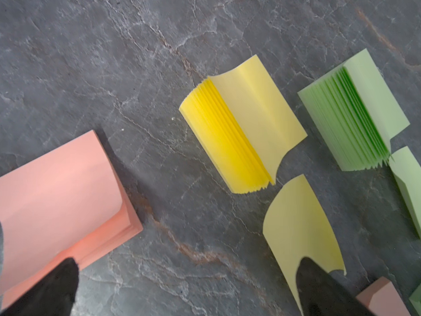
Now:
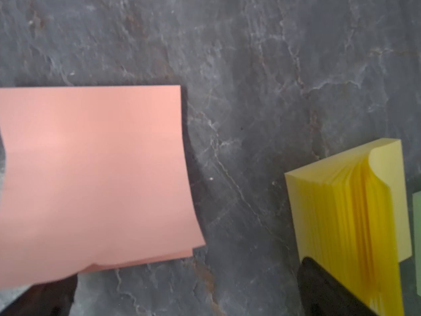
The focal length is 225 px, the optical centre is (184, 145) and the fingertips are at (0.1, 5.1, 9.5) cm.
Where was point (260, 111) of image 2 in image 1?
[144, 73]
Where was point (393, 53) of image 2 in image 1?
[233, 1]
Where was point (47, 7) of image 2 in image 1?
out of view
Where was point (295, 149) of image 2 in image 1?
[181, 90]
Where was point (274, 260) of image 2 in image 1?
[195, 175]
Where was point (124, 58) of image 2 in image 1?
[37, 71]
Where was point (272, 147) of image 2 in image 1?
[162, 94]
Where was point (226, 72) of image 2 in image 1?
[110, 56]
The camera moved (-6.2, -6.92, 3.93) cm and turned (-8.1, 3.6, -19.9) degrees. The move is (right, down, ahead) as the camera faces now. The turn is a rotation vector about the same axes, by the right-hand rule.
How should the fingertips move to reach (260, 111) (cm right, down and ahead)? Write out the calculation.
In image 1: (144, 73)
Lens distortion: small
With the camera's turn undone = (144, 73) rotated by (8.1, -3.6, 19.9) degrees = (161, 23)
Parallax in x = 161 − 260 = -99 px
Pixels from centre = 161 − 184 = -23 px
Depth = (focal length × move right − pixels from centre × move ahead) / parallax = (225 × (-6.2) − (-23) × 3.93) / (-99) = (-1395 − (-90.39)) / (-99) = -1304.61 / (-99) = 13.2 cm
Right of the camera ≈ 4.4 cm
Down from the camera ≈ -1.8 cm
From the fingertips = (right, down, depth) − fingertips = (4.4, -1.8, 13.2) − (0.1, 5.1, 9.5) = (4.3, -6.9, 3.7) cm
Between the fingers? no
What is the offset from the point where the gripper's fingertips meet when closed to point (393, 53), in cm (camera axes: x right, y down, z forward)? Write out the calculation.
In image 1: (233, 1)
Lens distortion: small
With the camera's turn undone = (233, 1) rotated by (8.1, -3.6, 19.9) degrees = (278, -18)
Parallax in x = 278 − 393 = -115 px
Pixels from centre = 278 − 184 = 94 px
Depth = (focal length × move right − pixels from centre × move ahead) / parallax = (225 × (-6.2) − 94 × 3.93) / (-115) = (-1395 − 369.42) / (-115) = -1764.42 / (-115) = 15.3 cm
Right of the camera ≈ 14.2 cm
Down from the camera ≈ -5.9 cm
From the fingertips = (right, down, depth) − fingertips = (14.2, -5.9, 15.3) − (0.1, 5.1, 9.5) = (14.1, -11.0, 5.8) cm
Between the fingers? no
